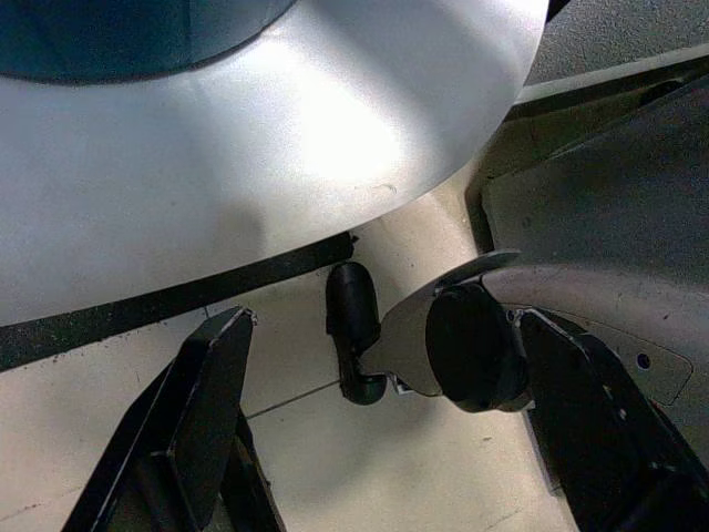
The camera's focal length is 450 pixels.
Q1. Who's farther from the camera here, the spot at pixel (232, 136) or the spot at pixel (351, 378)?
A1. Looks like the spot at pixel (351, 378).

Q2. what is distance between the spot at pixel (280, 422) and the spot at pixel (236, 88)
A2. Around 19.8 inches.

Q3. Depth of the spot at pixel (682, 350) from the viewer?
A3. That's 7.3 inches.

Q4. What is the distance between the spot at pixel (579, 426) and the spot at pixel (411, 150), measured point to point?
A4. Somewhere around 6.2 inches.

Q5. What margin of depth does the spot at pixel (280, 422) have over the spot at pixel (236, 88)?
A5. Estimated 16.1 inches.

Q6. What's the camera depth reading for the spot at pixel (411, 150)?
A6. About 8.5 inches.

